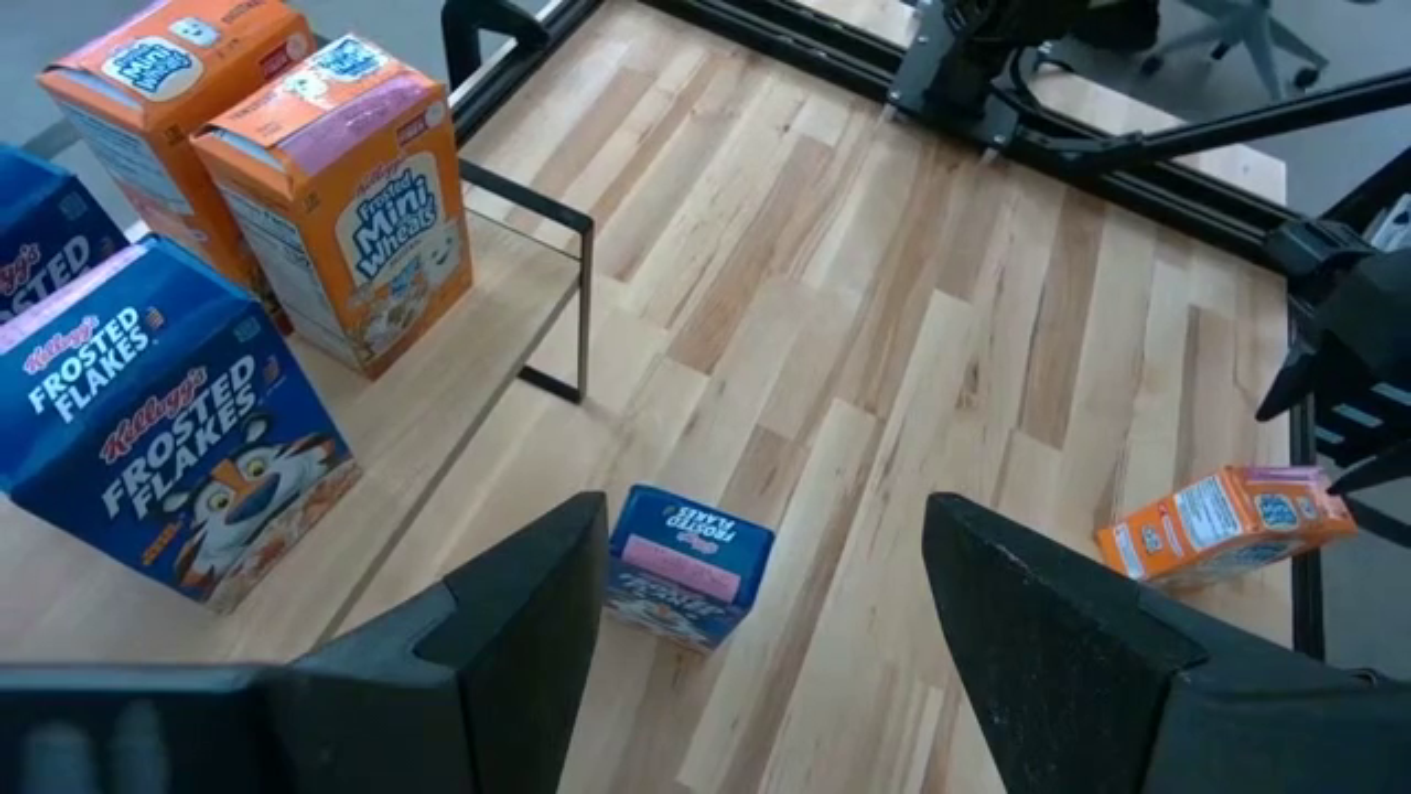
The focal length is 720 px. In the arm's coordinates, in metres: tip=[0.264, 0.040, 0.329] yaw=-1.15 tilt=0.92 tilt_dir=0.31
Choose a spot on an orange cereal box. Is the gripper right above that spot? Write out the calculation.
Orange cereal box: pixel (192, 54)
Going straight down, the gripper lands at: (641, 760)
Gap right in the image ≈ -0.174 m
Gap up in the image ≈ 0.177 m
Image right, in the arm's axes = (cos(yaw), sin(yaw)) = (cos(-1.15), sin(-1.15)) = (0.408, -0.913)
Image up, in the arm's axes = (-sin(yaw), cos(yaw)) = (0.913, 0.408)
Move = gap right × image right + gap up × image up = -0.174 × (0.408, -0.913) + 0.177 × (0.913, 0.408) = (0.091, 0.231) m
Goal = tip + move = (0.264, 0.040) + (0.091, 0.231) = (0.355, 0.271) m
Length of the move = √(0.091² + 0.231²) = 0.248 m
Lined up (within 0.02 m)? 0.248 ≥ 0.02, so no
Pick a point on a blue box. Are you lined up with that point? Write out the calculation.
Blue box: pixel (173, 453)
Going straight down, the gripper lands at: (641, 760)
Gap right in the image ≈ -0.151 m
Gap up in the image ≈ 0.052 m
Image right, in the arm's axes = (cos(yaw), sin(yaw)) = (cos(-1.15), sin(-1.15)) = (0.408, -0.913)
Image up, in the arm's axes = (-sin(yaw), cos(yaw)) = (0.913, 0.408)
Move = gap right × image right + gap up × image up = -0.151 × (0.408, -0.913) + 0.052 × (0.913, 0.408) = (-0.014, 0.159) m
Goal = tip + move = (0.264, 0.040) + (-0.014, 0.159) = (0.250, 0.199) m
Length of the move = √((-0.014)² + 0.159²) = 0.160 m
Lined up (within 0.02 m)? 0.160 ≥ 0.02, so no
